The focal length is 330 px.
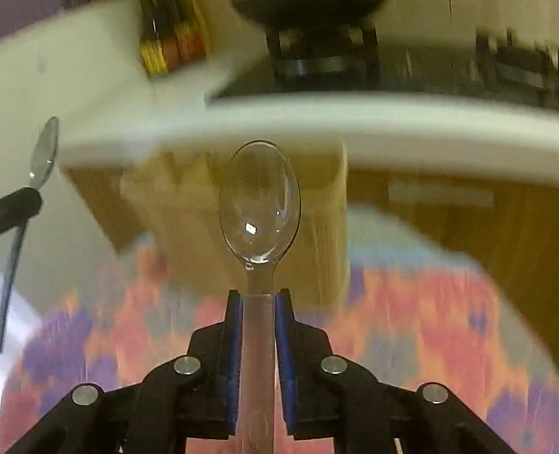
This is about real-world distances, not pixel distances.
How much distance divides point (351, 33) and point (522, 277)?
54.9 cm

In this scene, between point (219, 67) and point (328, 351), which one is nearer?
point (328, 351)

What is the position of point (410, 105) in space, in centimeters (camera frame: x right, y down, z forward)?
(16.9, -15.4, 37.6)

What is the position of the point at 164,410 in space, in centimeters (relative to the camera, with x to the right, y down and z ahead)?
(-2.5, 4.1, 6.1)

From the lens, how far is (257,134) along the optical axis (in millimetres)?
399

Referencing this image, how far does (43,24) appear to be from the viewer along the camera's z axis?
1.487ft

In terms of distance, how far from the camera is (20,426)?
0.23m

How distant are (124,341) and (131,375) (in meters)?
0.04

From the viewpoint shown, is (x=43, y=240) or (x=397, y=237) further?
(x=43, y=240)

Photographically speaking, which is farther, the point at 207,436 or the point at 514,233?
the point at 514,233

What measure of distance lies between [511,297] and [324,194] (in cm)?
46.8

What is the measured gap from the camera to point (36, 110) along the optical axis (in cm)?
49.4

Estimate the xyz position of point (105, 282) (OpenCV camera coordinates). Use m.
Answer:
(-0.226, 0.074, 0.383)

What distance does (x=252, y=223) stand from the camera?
0.455ft

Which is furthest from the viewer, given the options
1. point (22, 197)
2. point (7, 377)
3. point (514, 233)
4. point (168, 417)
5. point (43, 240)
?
point (43, 240)

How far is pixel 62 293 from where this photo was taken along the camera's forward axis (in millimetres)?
601

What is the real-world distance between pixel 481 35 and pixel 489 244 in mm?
403

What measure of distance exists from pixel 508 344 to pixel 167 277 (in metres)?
0.38

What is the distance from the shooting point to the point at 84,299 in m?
0.37

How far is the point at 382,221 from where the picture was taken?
1.311 ft

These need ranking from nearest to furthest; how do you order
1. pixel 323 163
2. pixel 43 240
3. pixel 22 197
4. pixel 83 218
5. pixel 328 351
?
pixel 328 351 → pixel 22 197 → pixel 323 163 → pixel 43 240 → pixel 83 218

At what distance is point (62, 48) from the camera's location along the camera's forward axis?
520 millimetres

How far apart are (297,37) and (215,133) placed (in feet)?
1.12
